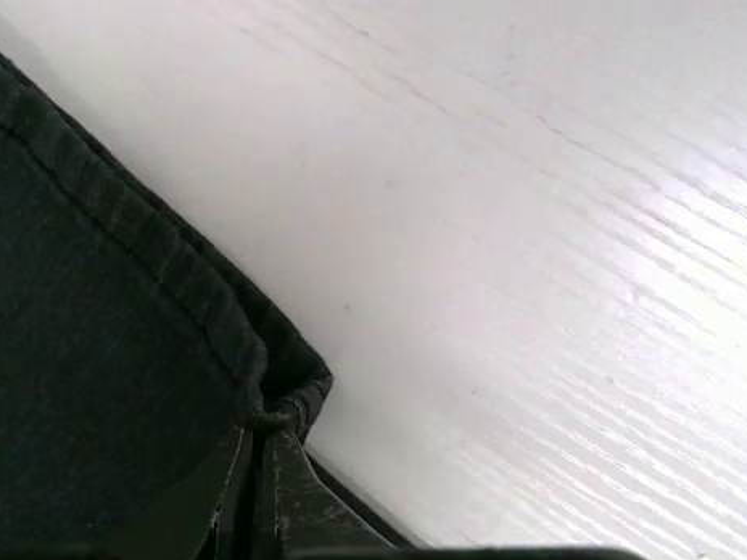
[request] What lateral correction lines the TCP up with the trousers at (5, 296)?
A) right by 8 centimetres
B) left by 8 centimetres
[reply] B) left by 8 centimetres
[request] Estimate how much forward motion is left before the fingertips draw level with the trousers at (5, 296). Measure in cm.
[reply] 5 centimetres.
